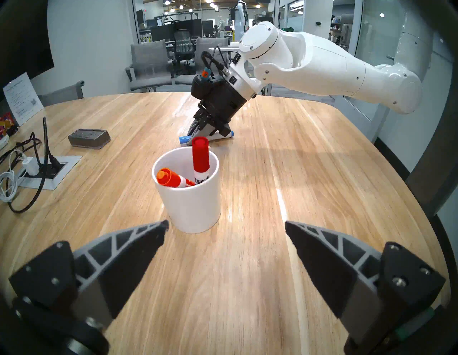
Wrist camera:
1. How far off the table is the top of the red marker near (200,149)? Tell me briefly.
It reaches 14.0cm.
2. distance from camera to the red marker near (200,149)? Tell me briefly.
Depth: 16.9cm.
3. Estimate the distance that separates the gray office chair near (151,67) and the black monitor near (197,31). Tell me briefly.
Somewhere around 221.5cm.
